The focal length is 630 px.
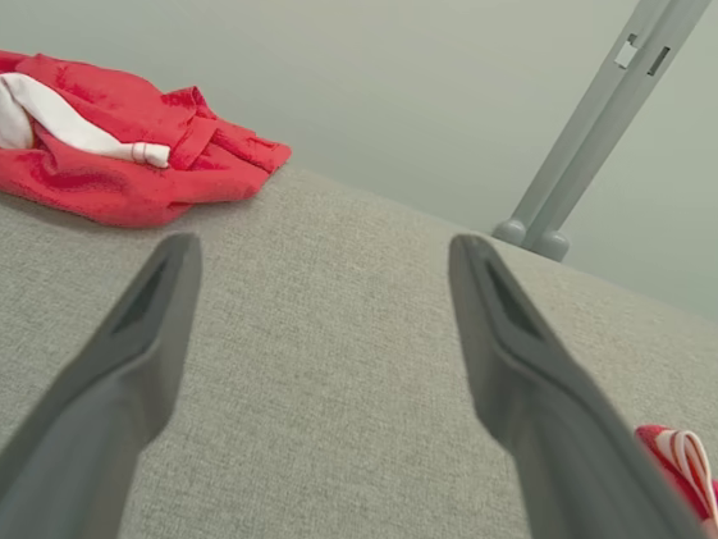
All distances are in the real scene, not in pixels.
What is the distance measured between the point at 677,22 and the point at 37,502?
28.34 inches

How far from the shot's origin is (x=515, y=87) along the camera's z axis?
2.186ft

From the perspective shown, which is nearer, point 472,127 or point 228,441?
point 228,441

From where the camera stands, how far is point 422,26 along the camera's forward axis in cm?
62.7

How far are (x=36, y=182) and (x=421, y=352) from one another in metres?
0.21

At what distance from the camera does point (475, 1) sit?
61.3 centimetres

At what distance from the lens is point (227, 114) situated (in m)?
0.68

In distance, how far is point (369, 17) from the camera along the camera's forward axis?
2.036 feet

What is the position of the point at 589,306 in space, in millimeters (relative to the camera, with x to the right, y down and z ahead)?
(149, 23, 420)

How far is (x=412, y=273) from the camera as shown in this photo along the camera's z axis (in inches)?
14.68

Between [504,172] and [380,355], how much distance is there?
47.4 centimetres

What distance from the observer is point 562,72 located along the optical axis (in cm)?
65.7

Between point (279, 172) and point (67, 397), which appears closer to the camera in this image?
point (67, 397)

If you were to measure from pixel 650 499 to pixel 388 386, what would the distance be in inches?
8.89

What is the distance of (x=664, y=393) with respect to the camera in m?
0.37

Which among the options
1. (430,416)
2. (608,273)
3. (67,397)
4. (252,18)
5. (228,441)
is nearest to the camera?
(67,397)

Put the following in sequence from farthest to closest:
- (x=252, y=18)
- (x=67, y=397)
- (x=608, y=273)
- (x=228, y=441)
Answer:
(x=608, y=273) > (x=252, y=18) > (x=228, y=441) > (x=67, y=397)

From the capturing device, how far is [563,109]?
2.233ft

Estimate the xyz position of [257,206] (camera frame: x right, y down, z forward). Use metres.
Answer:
(-0.060, -0.038, 0.370)

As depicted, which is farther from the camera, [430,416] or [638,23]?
[638,23]

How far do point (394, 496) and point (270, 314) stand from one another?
0.327 ft

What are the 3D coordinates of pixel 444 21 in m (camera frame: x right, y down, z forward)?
(0.088, -0.253, 0.624)
